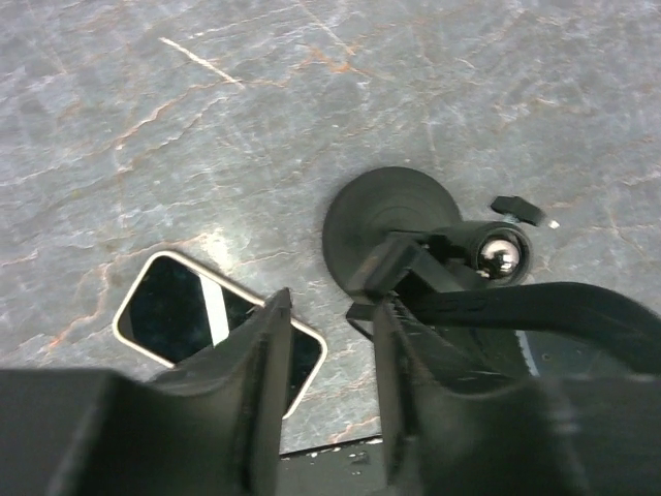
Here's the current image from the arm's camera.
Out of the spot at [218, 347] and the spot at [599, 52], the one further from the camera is the spot at [599, 52].
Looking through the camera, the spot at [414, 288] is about 13.3 centimeters away.
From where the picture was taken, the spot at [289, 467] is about 32.4 centimeters away.
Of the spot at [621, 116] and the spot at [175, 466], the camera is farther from the spot at [621, 116].
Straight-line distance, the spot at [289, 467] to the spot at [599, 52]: 42.6 centimeters.
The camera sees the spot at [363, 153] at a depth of 31.8 centimeters.
